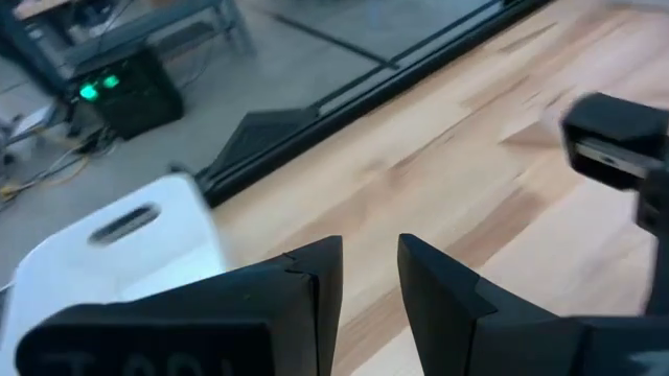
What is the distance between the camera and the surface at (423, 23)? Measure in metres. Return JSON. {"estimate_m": 2.42}
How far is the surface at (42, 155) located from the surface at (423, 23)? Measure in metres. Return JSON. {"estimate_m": 2.94}
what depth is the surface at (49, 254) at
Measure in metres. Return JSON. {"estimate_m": 0.26}
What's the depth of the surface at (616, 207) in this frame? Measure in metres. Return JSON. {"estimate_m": 0.26}
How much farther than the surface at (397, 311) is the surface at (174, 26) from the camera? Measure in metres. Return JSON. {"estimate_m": 2.50}
